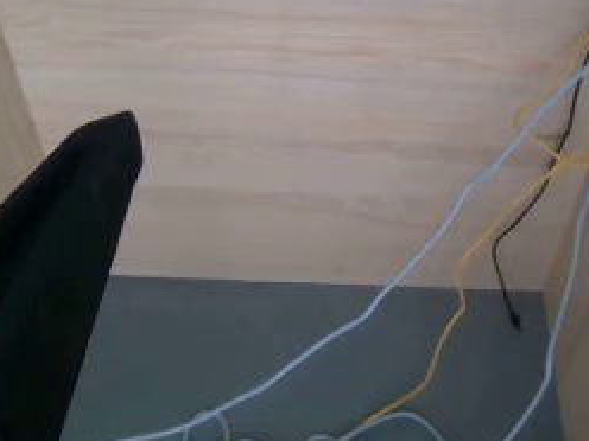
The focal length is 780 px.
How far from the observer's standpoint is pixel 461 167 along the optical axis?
101.8 centimetres

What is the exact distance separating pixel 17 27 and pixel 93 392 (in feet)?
1.740

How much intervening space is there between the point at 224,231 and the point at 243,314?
0.457ft

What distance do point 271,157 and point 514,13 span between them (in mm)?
365

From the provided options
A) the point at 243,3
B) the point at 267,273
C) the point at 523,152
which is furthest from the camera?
the point at 267,273

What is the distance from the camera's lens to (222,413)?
44.24 inches

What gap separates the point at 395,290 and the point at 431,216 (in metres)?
0.164

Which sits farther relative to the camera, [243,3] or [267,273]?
[267,273]

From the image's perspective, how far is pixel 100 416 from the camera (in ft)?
3.726

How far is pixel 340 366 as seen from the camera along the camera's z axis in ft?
3.767

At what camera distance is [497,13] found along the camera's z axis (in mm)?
831

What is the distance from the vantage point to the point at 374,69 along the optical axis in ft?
2.964

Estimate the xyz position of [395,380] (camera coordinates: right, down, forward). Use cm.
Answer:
(15.1, 23.0, 113.1)

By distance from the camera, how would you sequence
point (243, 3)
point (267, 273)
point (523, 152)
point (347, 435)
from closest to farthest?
1. point (243, 3)
2. point (523, 152)
3. point (347, 435)
4. point (267, 273)

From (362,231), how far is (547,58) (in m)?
0.384

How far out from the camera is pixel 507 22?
83.8 cm

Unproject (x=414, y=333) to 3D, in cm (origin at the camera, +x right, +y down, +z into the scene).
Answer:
(18.5, 16.8, 116.9)

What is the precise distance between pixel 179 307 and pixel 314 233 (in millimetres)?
242

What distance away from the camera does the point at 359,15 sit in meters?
0.850

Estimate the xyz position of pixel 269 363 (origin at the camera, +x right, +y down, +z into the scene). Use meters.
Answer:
(-0.029, 0.207, 1.158)

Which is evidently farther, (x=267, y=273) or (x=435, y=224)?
(x=267, y=273)

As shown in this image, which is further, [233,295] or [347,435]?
[233,295]

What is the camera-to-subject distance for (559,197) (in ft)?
3.396
